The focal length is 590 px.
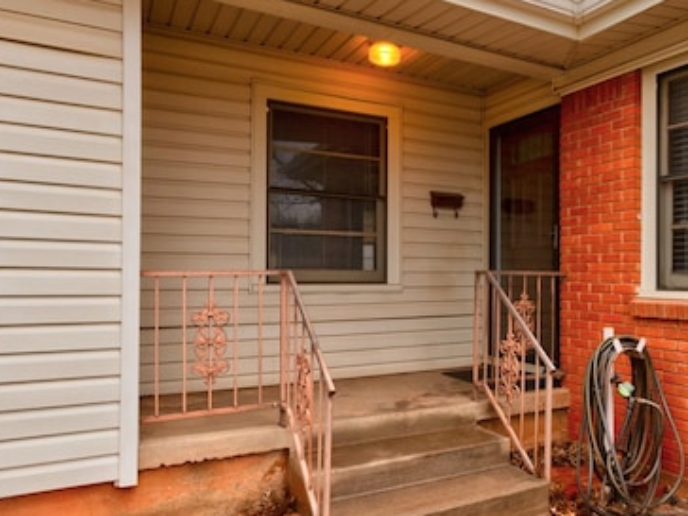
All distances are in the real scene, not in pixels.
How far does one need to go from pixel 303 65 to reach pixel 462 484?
301 cm

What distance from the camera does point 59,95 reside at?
2796 mm

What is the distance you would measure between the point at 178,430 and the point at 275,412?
1.73ft

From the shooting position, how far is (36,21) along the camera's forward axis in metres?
2.78

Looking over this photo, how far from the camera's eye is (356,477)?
9.28ft

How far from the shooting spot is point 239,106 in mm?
4178

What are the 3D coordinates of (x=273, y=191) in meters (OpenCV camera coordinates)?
(-0.47, -0.46, 4.29)

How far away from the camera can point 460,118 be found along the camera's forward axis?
4.77m

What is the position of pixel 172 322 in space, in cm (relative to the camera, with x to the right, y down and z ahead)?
(-105, 41, 396)

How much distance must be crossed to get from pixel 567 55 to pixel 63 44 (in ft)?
9.24

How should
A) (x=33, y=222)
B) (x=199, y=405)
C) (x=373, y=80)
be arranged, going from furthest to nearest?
(x=373, y=80)
(x=199, y=405)
(x=33, y=222)

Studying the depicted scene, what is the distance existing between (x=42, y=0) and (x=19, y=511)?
2.17 metres

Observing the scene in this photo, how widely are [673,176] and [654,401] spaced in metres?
1.31

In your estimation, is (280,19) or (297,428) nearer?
(297,428)

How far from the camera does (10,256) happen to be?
2715 mm

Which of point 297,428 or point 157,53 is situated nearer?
point 297,428

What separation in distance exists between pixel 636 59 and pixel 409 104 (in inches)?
69.6

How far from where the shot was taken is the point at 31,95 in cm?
276

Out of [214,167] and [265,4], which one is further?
[214,167]

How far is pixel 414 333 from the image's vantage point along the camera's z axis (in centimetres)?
456

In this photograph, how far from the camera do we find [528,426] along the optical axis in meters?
3.69

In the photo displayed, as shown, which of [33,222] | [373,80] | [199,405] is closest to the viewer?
[33,222]

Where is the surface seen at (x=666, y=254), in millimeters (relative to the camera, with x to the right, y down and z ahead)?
(1904, -25, 3235)
